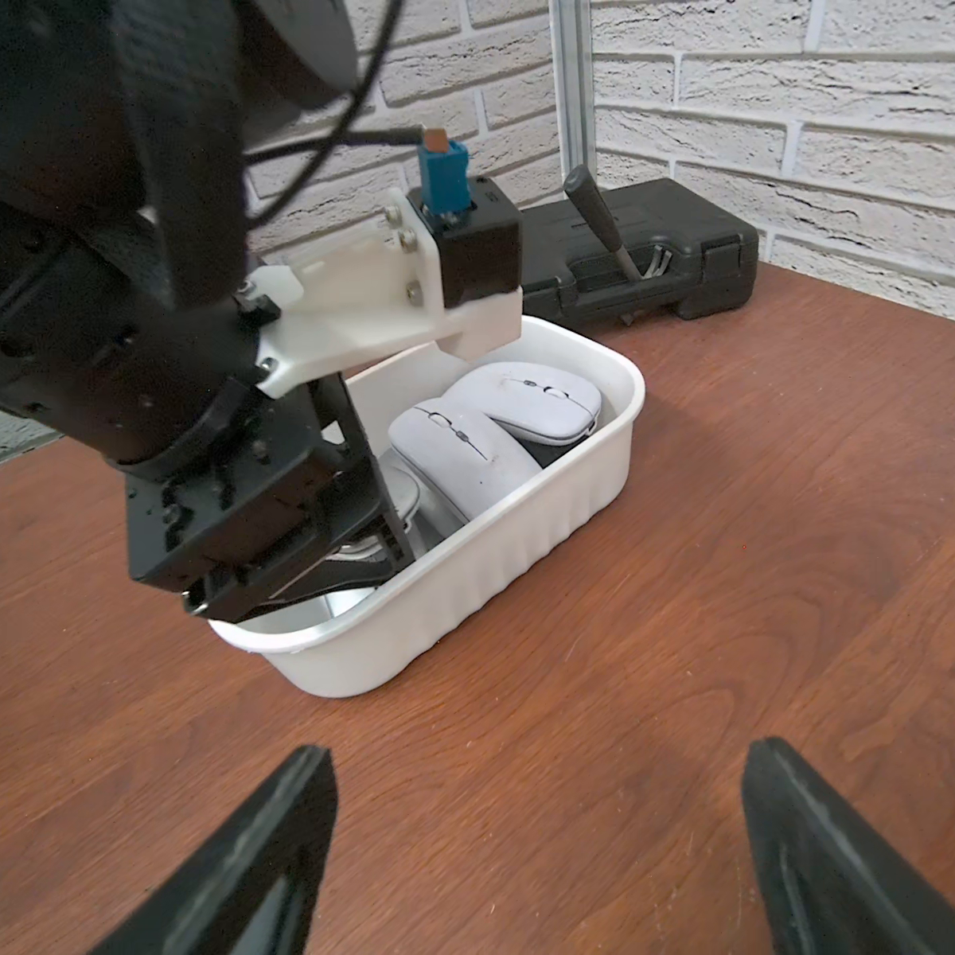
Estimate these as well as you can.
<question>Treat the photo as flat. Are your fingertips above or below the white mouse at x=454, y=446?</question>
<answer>Below</answer>
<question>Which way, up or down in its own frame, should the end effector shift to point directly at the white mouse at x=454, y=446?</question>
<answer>Down</answer>
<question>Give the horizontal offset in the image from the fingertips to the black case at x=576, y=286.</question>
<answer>2.5 centimeters right</answer>
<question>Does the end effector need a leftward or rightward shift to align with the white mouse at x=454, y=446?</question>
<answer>Left</answer>
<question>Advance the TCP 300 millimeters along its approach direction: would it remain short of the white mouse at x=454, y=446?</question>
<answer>No</answer>
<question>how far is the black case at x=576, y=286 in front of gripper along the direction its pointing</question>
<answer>40.1 centimeters</answer>
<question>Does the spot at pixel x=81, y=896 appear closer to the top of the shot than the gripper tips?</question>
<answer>No</answer>
